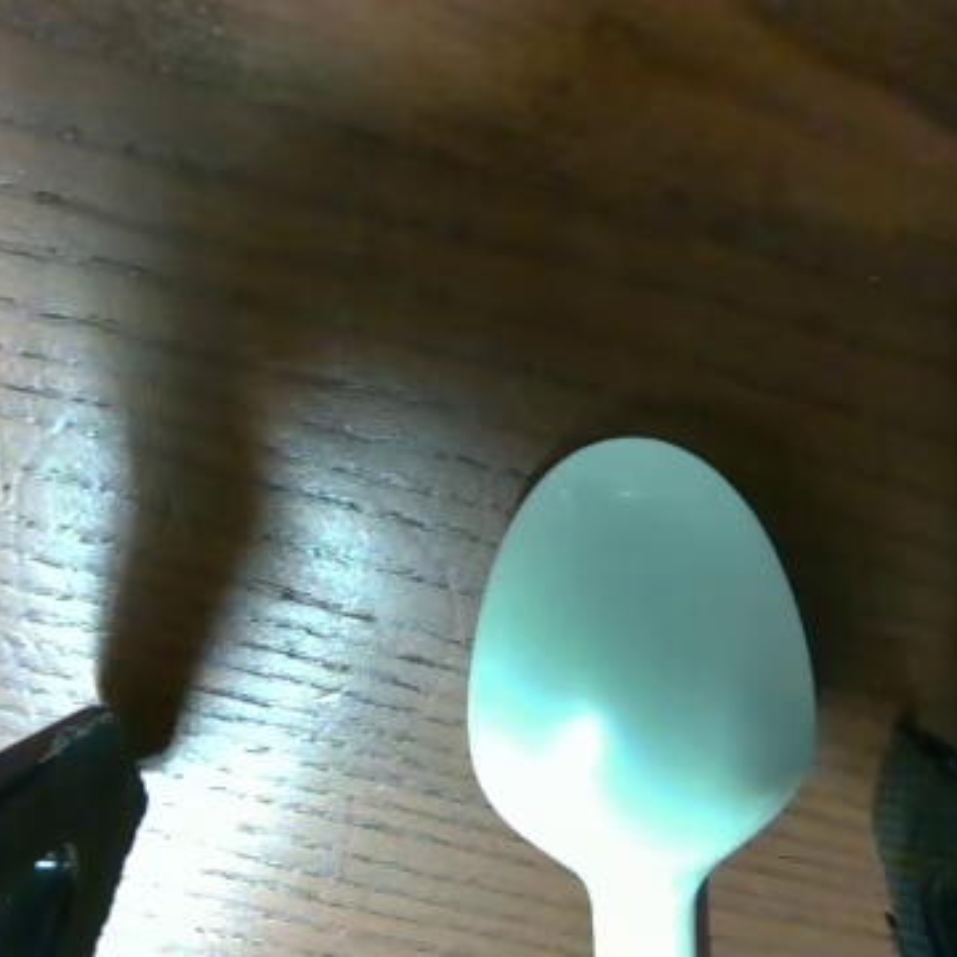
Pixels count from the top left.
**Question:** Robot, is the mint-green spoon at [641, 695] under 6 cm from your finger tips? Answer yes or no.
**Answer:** yes

